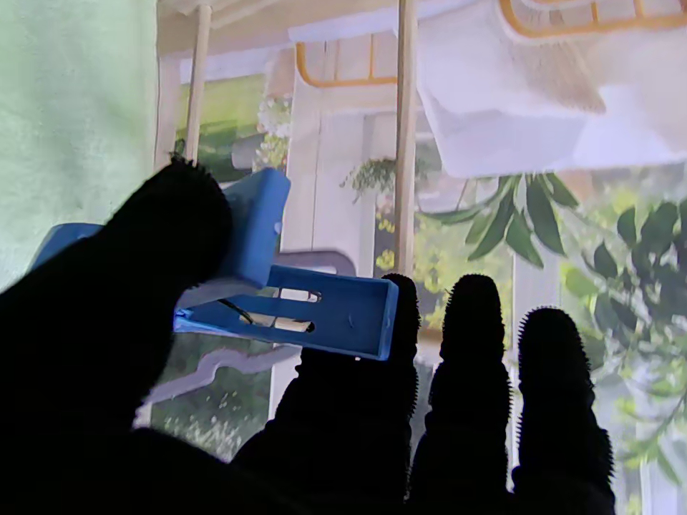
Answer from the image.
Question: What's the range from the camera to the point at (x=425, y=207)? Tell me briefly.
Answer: Somewhere near 507 mm.

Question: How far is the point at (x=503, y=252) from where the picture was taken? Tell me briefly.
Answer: Around 484 mm.

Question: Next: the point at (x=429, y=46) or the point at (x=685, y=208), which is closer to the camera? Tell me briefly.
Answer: The point at (x=685, y=208), I think.

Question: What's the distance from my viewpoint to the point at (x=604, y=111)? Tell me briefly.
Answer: The depth is 453 mm.

